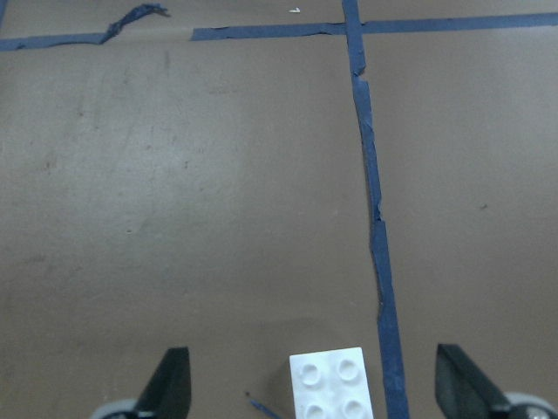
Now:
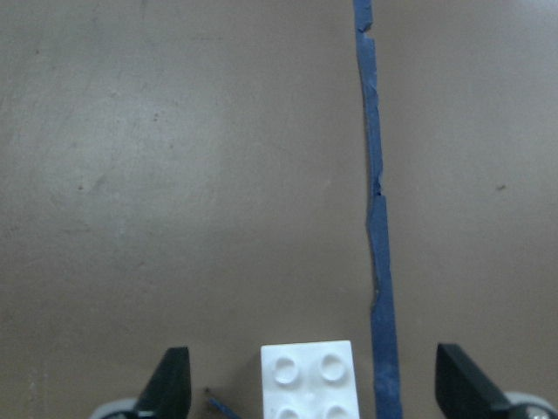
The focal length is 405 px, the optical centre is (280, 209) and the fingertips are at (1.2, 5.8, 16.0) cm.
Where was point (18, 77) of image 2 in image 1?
[67, 137]
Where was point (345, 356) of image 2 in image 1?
[358, 360]
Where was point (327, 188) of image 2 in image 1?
[334, 217]
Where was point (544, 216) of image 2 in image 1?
[522, 229]
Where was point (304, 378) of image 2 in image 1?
[326, 380]
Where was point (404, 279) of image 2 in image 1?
[405, 292]
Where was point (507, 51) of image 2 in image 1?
[485, 82]
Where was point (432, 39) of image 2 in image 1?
[419, 78]
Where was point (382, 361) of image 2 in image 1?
[389, 362]
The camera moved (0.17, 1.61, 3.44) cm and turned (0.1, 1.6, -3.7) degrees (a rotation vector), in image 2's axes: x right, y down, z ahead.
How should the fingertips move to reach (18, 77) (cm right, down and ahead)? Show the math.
Match in image 1: (67, 137)
Lens distortion: small
With the camera's turn undone = (67, 137) rotated by (-0.1, -1.6, 3.7) degrees = (58, 122)
Parallax in y = 122 - 77 = 45 px
Pixels from centre = 122 - 209 = -87 px
Depth = (focal length · move down - pixels from centre · move ahead) / parallax = (405 · 1.61 - (-87) · 3.44) / 45 = (652.05 - (-299.28)) / 45 = 951.33 / 45 = 21.1 cm
Right of the camera = (x - centre x) · depth / focal length = (18 - 280) · 21.1 / 405 = -13.6 cm
Down from the camera = (y - centre y) · depth / focal length = (77 - 209) · 21.1 / 405 = -6.9 cm
Offset = (right, down, depth) - fingertips = (-13.6, -6.9, 21.1) - (1.2, 5.8, 16.0) = (-14.8, -12.7, 5.1) cm
Between the fingers? no
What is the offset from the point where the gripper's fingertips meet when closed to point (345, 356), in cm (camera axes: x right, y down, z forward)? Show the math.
Match in image 1: (358, 360)
Lens distortion: small
With the camera's turn undone = (358, 360) rotated by (-0.1, -1.6, 3.7) degrees = (337, 364)
Parallax in x = 337 - 345 = -8 px, too small to triangulate
Depth by eye ≈ 14.0 cm
Right of the camera = (x - centre x) · depth / focal length = (345 - 280) · 14.0 / 405 = 2.2 cm
Down from the camera = (y - centre y) · depth / focal length = (356 - 209) · 14.0 / 405 = 5.1 cm
Offset = (right, down, depth) - fingertips = (2.2, 5.1, 14.0) - (1.2, 5.8, 16.0) = (1.0, -0.7, -2.0) cm
Between the fingers? yes
